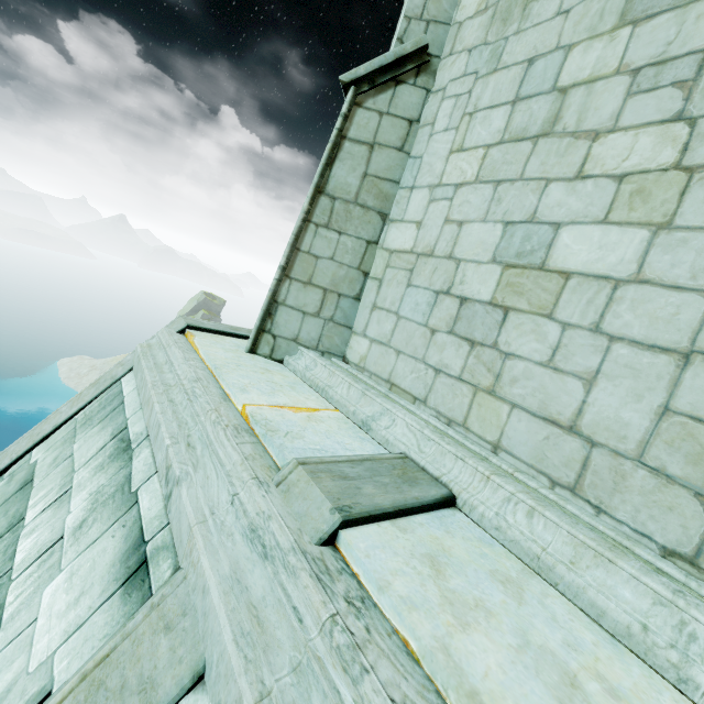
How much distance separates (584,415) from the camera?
235 centimetres

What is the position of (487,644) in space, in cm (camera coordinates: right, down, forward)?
(54, 117, 141)

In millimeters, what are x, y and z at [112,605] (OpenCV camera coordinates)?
(-1416, 1501, 2084)

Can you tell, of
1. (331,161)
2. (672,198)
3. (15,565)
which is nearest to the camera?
(672,198)

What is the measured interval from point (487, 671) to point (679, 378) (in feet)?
6.10

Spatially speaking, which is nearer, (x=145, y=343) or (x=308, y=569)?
(x=308, y=569)

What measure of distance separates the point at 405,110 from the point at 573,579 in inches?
180

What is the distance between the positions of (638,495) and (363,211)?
369 cm

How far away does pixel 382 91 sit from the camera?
408 centimetres

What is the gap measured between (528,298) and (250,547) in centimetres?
257

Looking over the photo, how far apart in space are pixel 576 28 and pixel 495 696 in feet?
14.0

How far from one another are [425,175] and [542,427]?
2.86 m

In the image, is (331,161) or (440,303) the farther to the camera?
(331,161)

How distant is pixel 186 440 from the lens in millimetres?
2705

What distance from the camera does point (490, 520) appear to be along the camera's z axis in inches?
86.7

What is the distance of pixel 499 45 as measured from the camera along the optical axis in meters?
3.36

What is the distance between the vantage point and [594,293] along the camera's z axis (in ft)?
7.89

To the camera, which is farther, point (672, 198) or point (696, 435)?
point (672, 198)

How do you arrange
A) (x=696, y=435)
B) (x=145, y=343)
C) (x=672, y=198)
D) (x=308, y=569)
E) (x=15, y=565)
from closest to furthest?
(x=308, y=569), (x=696, y=435), (x=672, y=198), (x=15, y=565), (x=145, y=343)

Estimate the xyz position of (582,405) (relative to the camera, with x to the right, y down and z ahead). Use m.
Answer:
(1.55, 0.36, 2.37)

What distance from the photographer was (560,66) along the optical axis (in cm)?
285

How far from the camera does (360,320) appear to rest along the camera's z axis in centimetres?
434

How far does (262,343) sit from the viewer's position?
462 cm
